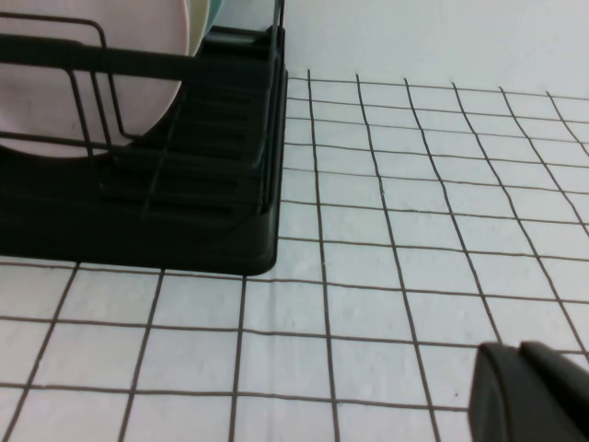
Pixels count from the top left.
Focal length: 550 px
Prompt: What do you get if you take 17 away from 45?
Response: 28

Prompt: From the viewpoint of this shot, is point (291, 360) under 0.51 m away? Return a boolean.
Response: true

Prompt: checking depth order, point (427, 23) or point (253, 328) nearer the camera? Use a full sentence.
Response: Of point (427, 23) and point (253, 328), the one in front from the camera's view is point (253, 328).

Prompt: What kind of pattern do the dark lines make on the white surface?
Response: A grid of squares

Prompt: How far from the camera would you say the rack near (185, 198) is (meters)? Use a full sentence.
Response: The depth of the rack near (185, 198) is 0.383 m.

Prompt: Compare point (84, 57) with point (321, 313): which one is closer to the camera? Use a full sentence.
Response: Between point (84, 57) and point (321, 313), the one closer to the camera is point (84, 57).

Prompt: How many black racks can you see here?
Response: Just one

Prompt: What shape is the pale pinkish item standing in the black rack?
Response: It is round and flat, like a plate.

